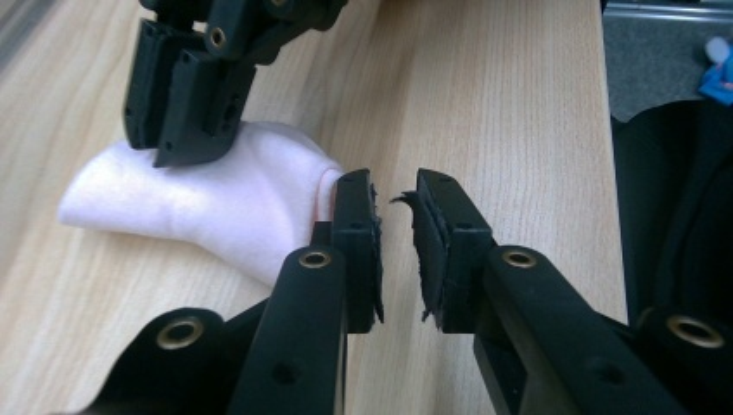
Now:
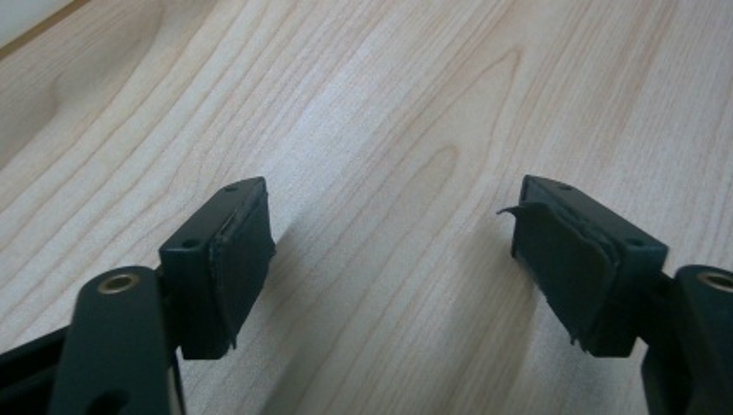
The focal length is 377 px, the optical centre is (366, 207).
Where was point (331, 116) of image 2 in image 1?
out of view
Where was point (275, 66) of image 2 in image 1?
out of view
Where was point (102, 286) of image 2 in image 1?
on the gripper
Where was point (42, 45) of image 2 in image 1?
out of view
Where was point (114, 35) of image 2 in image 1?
out of view
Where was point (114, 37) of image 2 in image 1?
out of view
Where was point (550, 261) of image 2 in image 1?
on the gripper
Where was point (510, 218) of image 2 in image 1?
on the gripper
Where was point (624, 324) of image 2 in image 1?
on the gripper
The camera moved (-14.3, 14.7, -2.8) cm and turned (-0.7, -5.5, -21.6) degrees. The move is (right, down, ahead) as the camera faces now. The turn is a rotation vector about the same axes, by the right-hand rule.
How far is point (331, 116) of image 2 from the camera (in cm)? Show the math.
Match in image 1: out of view, so can't triangulate
Depth by eye ≈ 12.4 cm
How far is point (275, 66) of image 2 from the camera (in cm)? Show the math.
Match in image 1: out of view, so can't triangulate
Depth by eye ≈ 13.3 cm
